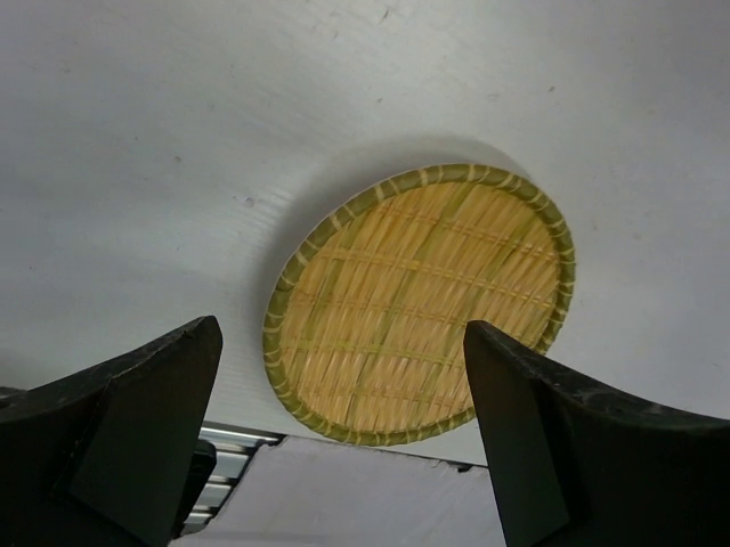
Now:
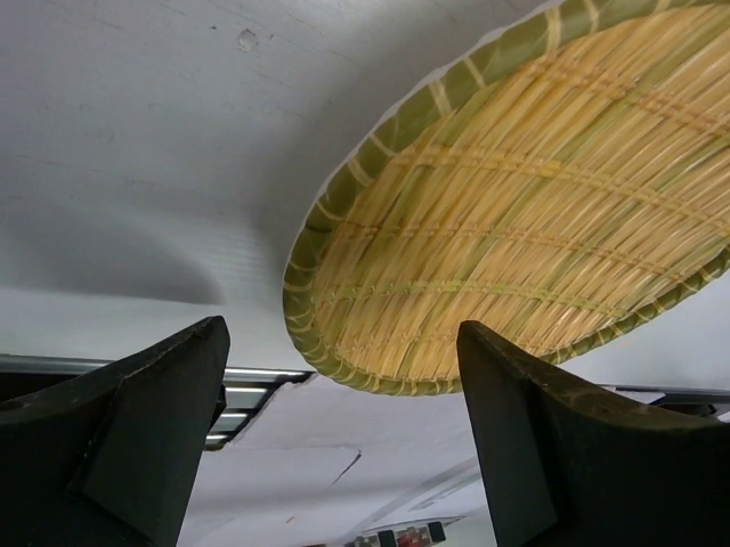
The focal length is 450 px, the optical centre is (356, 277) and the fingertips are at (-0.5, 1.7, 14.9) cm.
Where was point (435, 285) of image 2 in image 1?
[361, 346]
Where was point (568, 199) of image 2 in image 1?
[434, 286]
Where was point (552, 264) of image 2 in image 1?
[441, 335]
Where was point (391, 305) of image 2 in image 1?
[333, 360]
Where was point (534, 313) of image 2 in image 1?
[440, 375]
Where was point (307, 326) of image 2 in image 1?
[277, 362]
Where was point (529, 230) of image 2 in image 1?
[416, 308]
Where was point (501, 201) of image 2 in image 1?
[390, 285]
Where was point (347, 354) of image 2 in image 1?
[305, 397]
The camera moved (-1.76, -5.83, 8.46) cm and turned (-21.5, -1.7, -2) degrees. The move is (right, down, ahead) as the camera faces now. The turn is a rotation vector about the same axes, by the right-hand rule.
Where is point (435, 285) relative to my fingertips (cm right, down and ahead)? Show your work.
Same point in image 1: (361, 346)
Lens distortion: small
Corrected for the turn = (361, 346) rotated by (21.5, 1.7, 2) degrees = (375, 175)
Disparity in y = 175 - 285 = -110 px
Pixels from centre = 175 - 277 = -102 px
Depth = (focal length * move down - pixels from centre * move ahead) / disparity = (450 * (-5.83) - (-102) * 8.46) / (-110) = (-2623.5 - (-862.92)) / (-110) = -1760.58 / (-110) = 16.0 cm
Right of the camera = (x - centre x) * depth / focal length = (435 - 356) * 16.0 / 450 = 2.8 cm
Down from the camera = (y - centre y) * depth / focal length = (285 - 277) * 16.0 / 450 = 0.3 cm
Offset = (right, down, depth) - fingertips = (2.8, 0.3, 16.0) - (-0.5, 1.7, 14.9) = (3.3, -1.4, 1.1) cm
Between the fingers? no
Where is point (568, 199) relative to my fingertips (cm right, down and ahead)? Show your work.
Same point in image 1: (434, 286)
Lens distortion: small
Corrected for the turn = (434, 286) rotated by (21.5, 1.7, 2) degrees = (456, 113)
Disparity in x = 456 - 568 = -112 px
Pixels from centre = 456 - 356 = 100 px
Depth = (focal length * move right - pixels from centre * move ahead) / disparity = (450 * (-1.76) - 100 * 8.46) / (-112) = (-792 - 846) / (-112) = -1638 / (-112) = 14.6 cm
Right of the camera = (x - centre x) * depth / focal length = (568 - 356) * 14.6 / 450 = 6.9 cm
Down from the camera = (y - centre y) * depth / focal length = (199 - 277) * 14.6 / 450 = -2.5 cm
Offset = (right, down, depth) - fingertips = (6.9, -2.5, 14.6) - (-0.5, 1.7, 14.9) = (7.4, -4.2, -0.3) cm
Between the fingers? no
